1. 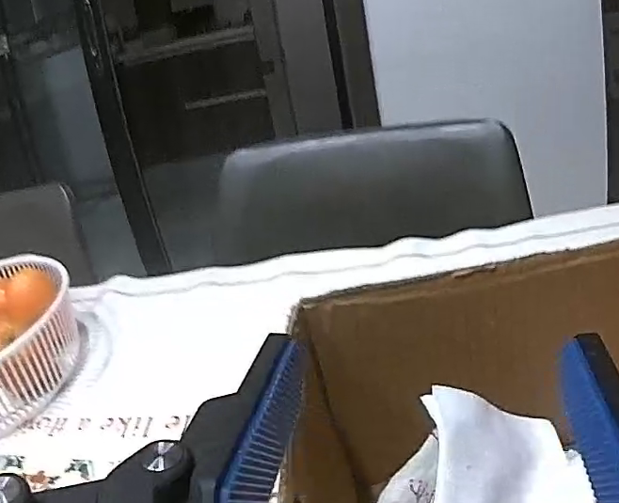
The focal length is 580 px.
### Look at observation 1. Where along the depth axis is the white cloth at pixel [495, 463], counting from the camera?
22.2 cm.

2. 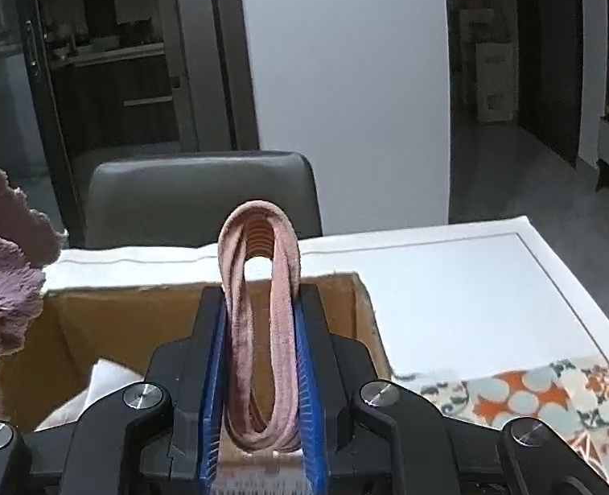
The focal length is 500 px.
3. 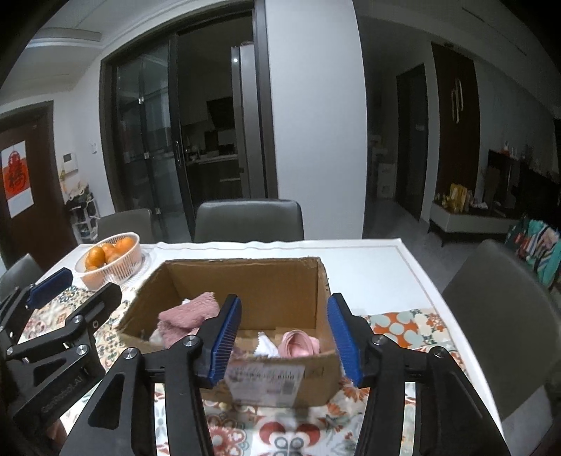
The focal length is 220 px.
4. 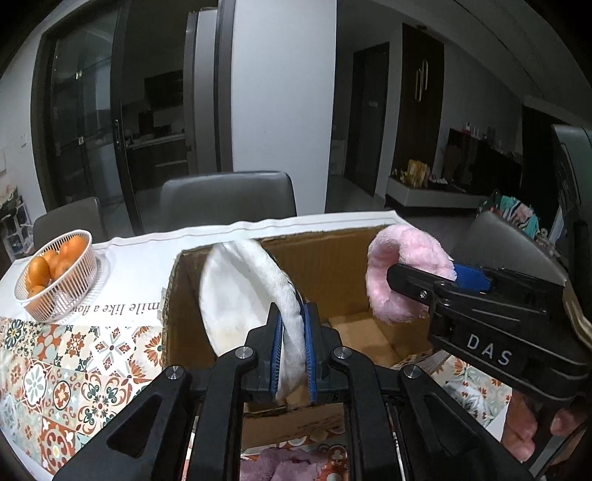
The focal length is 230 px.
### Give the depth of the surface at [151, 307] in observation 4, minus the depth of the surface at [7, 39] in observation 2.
-109.1 cm.

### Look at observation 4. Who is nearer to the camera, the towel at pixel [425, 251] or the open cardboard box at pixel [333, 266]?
The towel.

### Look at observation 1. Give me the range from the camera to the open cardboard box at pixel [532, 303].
27.4 cm.

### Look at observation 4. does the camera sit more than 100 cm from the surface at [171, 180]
No.

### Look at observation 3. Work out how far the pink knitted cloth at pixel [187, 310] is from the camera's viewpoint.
21.8 cm.

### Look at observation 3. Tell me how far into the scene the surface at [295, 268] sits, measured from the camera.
28.3 cm.

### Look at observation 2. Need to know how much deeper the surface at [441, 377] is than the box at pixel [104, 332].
9.1 cm.

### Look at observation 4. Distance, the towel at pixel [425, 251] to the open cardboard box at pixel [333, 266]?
12.5 cm.

